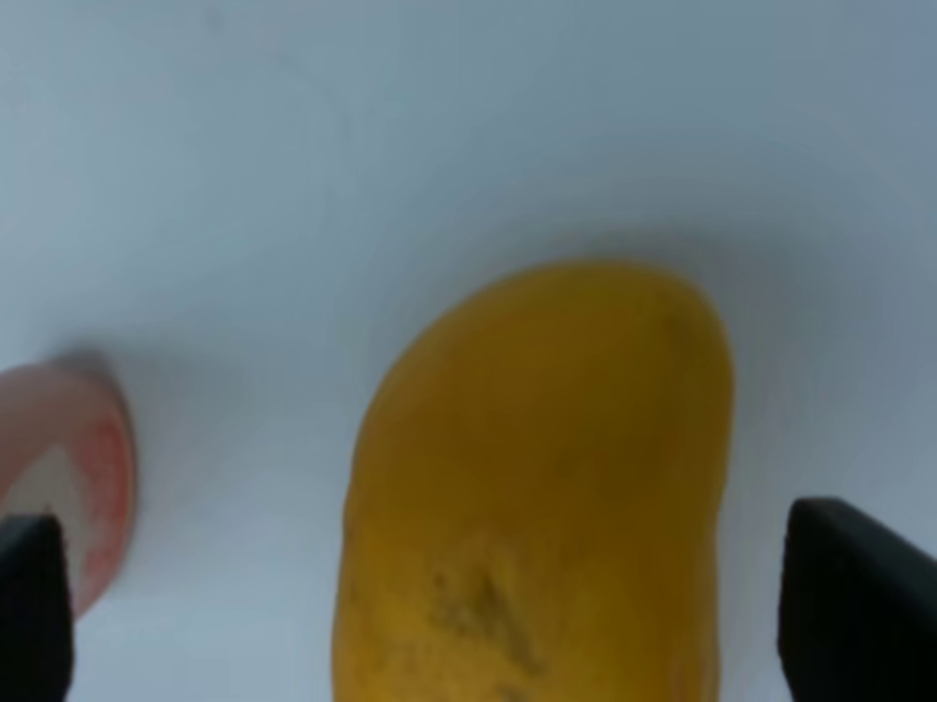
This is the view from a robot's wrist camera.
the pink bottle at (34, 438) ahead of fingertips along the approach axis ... 60 millimetres
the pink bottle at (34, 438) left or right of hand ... Left
